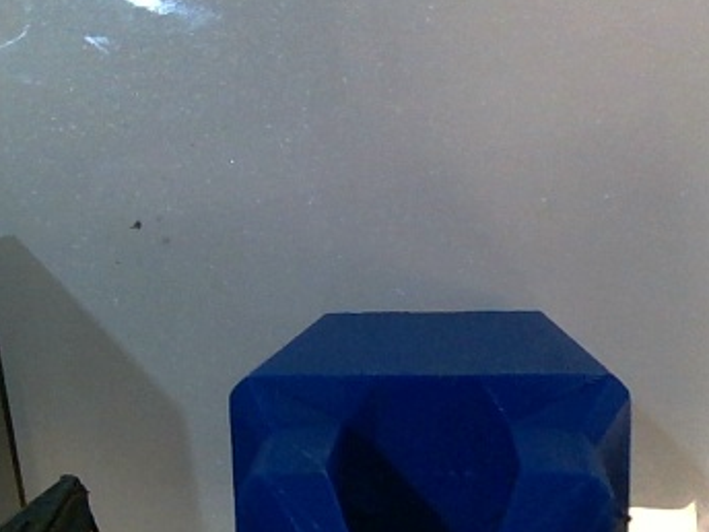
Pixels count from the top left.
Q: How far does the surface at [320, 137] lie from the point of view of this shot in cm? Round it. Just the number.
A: 15
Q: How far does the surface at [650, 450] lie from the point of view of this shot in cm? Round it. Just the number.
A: 15
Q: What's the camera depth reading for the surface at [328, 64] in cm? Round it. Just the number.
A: 15
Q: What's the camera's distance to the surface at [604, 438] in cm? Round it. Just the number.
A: 9
